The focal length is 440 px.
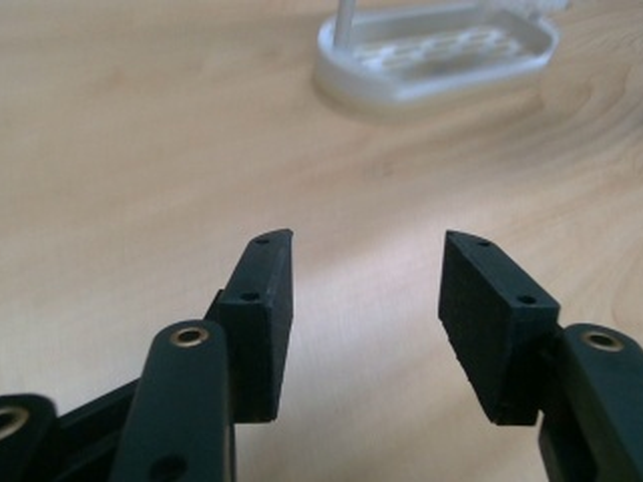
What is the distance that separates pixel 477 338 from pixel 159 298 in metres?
0.103

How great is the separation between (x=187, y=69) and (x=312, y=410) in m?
0.188

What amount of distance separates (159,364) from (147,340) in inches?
3.18

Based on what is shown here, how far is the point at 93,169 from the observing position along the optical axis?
176 mm

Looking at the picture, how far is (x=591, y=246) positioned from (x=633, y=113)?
137mm

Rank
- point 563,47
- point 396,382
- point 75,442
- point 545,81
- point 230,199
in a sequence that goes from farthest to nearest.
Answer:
point 563,47, point 545,81, point 230,199, point 396,382, point 75,442

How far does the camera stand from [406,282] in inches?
6.34

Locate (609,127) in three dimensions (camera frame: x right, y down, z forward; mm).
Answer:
(169, -66, 251)

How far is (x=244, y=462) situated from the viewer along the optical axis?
0.381ft

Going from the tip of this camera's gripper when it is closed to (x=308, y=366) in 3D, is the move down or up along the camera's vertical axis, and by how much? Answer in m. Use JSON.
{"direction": "down", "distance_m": 0.033}

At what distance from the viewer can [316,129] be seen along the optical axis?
0.213 metres

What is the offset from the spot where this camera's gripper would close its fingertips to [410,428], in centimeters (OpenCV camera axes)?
(1.5, 4.9, 1.5)

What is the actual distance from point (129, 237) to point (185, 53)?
13.3 cm

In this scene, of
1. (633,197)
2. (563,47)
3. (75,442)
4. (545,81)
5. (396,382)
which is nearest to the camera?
(75,442)

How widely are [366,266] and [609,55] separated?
0.954 ft

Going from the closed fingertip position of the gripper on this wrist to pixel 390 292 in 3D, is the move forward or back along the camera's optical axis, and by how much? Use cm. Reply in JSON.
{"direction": "forward", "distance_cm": 4.5}

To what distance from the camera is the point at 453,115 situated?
236 millimetres

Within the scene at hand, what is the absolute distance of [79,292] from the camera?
5.54 inches

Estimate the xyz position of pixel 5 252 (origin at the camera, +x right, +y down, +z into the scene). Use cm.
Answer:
(-10.7, 0.4, 14.7)

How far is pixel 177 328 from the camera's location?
0.228ft

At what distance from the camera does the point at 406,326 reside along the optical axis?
149 millimetres

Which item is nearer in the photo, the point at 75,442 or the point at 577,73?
the point at 75,442

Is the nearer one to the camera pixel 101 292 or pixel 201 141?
pixel 101 292

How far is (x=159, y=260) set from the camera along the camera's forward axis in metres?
0.153

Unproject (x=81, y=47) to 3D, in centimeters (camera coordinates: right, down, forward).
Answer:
(-12.8, -10.4, 23.1)

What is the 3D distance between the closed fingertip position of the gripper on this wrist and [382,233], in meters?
0.064

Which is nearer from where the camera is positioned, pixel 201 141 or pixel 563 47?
pixel 201 141
